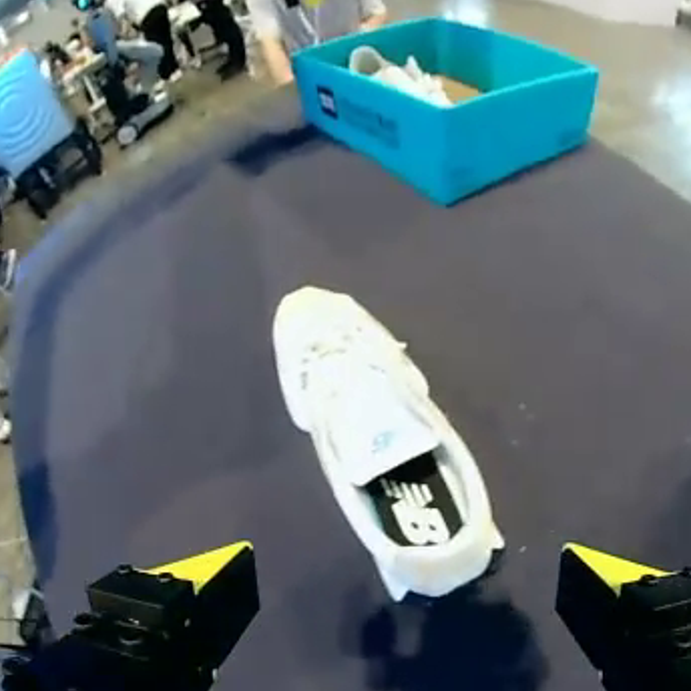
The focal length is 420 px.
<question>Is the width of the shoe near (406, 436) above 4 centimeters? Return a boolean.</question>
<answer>true</answer>
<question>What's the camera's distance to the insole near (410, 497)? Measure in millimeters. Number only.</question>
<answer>295</answer>
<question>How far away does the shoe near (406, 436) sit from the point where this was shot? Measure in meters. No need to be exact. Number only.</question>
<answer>0.27</answer>
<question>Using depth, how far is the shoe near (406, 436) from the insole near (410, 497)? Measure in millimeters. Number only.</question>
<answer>55</answer>
